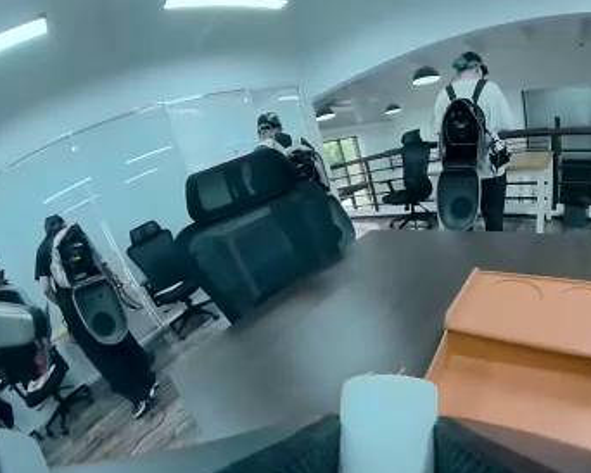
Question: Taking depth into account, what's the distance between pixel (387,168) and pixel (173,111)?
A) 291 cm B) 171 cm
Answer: A)

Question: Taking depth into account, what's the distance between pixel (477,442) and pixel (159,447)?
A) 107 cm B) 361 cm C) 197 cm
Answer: C)

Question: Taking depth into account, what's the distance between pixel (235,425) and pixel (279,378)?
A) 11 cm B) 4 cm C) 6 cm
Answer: A)

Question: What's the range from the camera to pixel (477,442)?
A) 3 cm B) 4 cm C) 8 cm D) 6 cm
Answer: D)

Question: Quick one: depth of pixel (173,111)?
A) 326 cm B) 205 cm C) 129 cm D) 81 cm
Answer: A)

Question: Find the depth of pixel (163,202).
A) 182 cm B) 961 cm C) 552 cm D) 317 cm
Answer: D)

